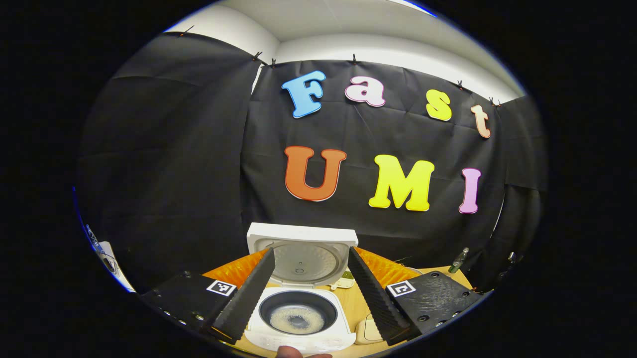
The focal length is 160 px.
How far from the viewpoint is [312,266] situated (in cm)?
31.3

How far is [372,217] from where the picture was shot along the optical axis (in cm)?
74.6

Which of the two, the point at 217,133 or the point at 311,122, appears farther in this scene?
the point at 311,122

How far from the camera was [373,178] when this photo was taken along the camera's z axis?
2.463 ft

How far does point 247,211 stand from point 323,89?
0.917 m

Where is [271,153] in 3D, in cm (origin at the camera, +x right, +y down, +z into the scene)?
(-25.7, -17.1, 81.9)

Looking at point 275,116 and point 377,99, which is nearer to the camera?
point 377,99

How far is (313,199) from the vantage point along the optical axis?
0.803 m

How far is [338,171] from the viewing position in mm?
779

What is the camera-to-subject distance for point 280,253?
0.288 m

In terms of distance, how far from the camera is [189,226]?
0.529 m

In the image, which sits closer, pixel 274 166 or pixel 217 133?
pixel 217 133

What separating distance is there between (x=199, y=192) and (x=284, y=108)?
0.682 meters

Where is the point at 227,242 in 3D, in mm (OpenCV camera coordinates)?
(-518, 394, 731)

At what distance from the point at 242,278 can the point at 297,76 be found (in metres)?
1.078

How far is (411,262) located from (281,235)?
82.6 cm

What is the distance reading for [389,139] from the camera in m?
0.726
